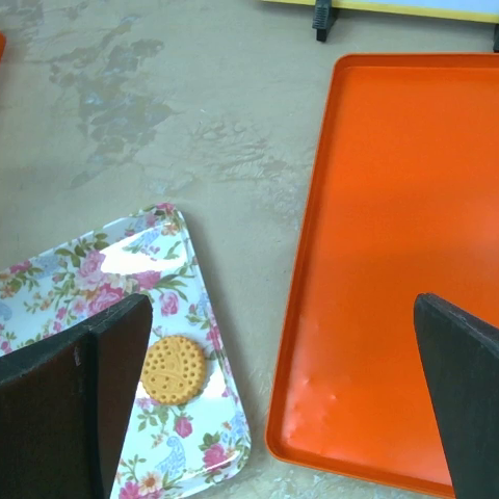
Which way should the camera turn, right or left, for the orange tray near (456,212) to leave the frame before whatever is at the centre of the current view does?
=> left
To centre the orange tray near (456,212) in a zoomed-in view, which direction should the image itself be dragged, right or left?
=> left
